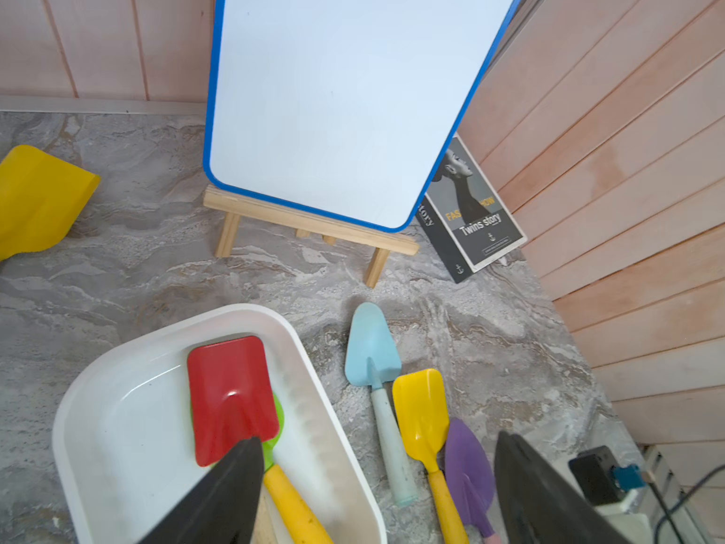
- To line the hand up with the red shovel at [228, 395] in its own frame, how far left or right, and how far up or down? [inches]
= left: 5.2; down: 5.2
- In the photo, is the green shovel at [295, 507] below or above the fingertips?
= below
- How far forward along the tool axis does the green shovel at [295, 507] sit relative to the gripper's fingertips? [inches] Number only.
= 3.5
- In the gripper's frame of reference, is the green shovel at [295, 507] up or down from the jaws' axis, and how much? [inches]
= down: 7.7
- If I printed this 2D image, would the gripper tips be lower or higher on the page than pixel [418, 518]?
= higher
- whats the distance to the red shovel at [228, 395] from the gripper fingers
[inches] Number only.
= 9.2
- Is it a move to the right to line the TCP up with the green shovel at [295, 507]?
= no
